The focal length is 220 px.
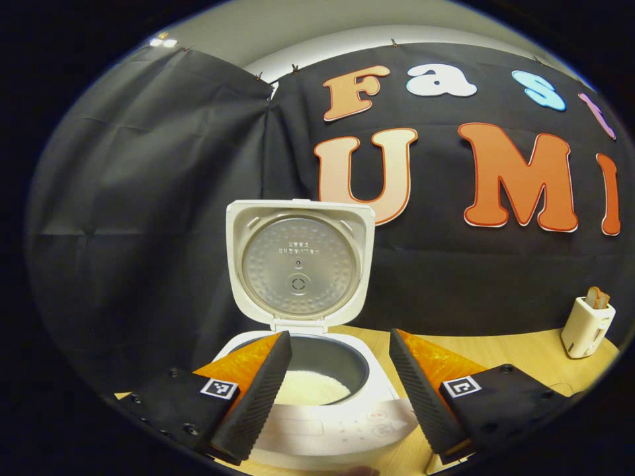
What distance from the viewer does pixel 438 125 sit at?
0.441 m

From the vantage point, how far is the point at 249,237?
34.1 centimetres

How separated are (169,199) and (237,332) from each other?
0.588 metres

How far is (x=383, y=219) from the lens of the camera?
549 mm

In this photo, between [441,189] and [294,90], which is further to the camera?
[294,90]

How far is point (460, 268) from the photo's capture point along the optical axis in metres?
0.459

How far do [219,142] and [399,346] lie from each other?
0.898 metres

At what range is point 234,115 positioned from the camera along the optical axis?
74.5cm

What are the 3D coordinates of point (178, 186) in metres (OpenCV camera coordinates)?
(-0.469, -0.193, 0.582)

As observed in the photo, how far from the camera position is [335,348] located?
0.313 m

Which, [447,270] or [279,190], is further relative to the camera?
[279,190]

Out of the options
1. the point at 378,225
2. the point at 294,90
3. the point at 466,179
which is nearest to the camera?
the point at 466,179

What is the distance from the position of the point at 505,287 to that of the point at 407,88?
76.1cm

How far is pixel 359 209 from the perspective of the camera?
33.1 centimetres

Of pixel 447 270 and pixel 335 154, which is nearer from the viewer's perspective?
pixel 447 270

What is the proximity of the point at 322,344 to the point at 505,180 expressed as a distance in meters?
0.590

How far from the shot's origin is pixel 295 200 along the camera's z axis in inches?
13.58

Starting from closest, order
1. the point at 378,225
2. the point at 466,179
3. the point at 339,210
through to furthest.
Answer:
the point at 339,210 → the point at 466,179 → the point at 378,225

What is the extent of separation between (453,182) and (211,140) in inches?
33.00

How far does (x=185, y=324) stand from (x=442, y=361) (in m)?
0.754

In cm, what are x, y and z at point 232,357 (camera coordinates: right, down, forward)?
(-5.2, 7.8, 9.9)

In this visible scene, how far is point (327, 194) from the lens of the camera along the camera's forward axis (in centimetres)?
66.1

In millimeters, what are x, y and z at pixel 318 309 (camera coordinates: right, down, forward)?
(0, 151, 375)
